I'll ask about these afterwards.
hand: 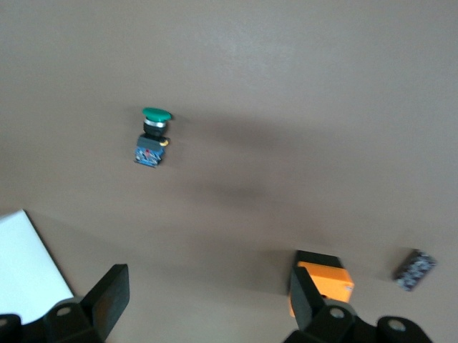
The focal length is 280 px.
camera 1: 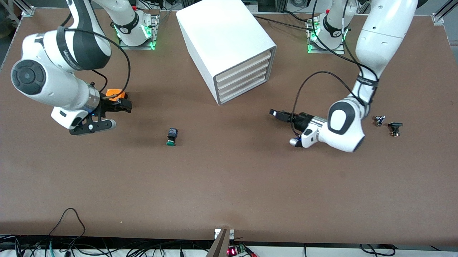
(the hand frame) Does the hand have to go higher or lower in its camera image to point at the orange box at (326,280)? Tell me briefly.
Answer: Move down in the image.
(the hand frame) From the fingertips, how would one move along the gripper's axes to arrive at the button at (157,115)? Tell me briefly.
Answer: I'd say 8.6 cm to the left, 11.2 cm up and 22.2 cm forward.
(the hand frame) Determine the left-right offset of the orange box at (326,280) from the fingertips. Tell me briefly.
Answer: Something like 14.9 cm to the right.
